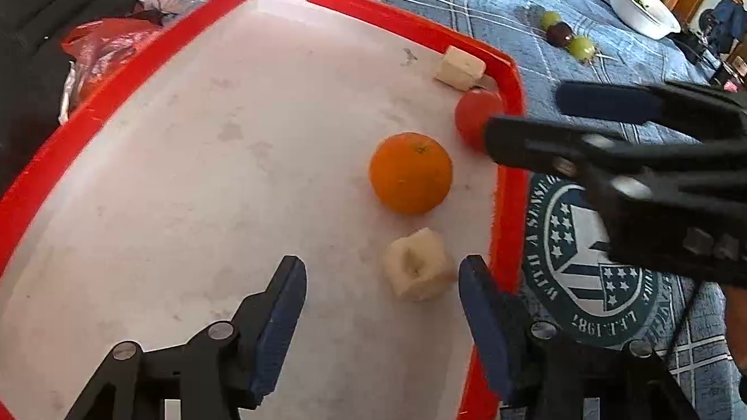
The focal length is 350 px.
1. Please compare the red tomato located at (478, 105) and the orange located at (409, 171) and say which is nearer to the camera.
The orange.
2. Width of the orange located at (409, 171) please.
3.4 centimetres.
